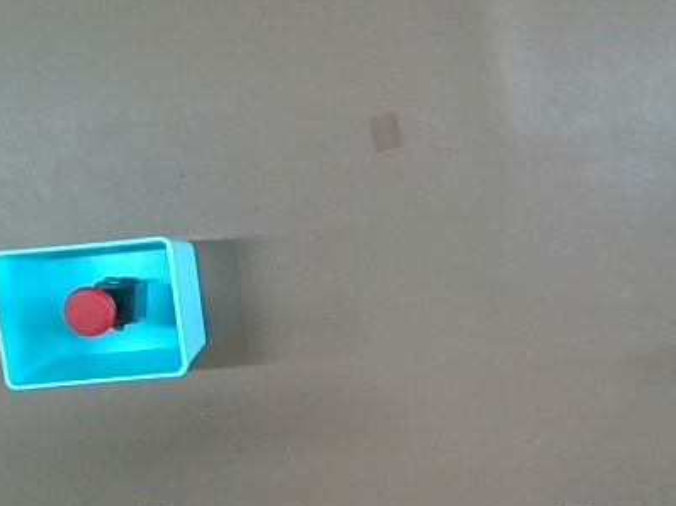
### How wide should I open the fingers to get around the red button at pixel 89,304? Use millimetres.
40mm

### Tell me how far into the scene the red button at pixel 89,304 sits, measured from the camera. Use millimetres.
489mm

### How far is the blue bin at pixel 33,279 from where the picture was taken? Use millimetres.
542mm

